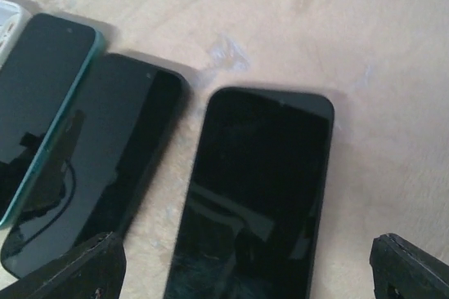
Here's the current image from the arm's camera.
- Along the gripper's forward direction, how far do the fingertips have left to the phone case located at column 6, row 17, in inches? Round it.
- 8 in
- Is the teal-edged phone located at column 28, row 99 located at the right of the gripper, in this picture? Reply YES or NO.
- NO
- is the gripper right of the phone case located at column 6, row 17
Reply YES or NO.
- YES
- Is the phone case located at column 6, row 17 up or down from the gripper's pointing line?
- up
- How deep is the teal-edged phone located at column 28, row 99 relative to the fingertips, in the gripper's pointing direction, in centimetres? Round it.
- 13 cm
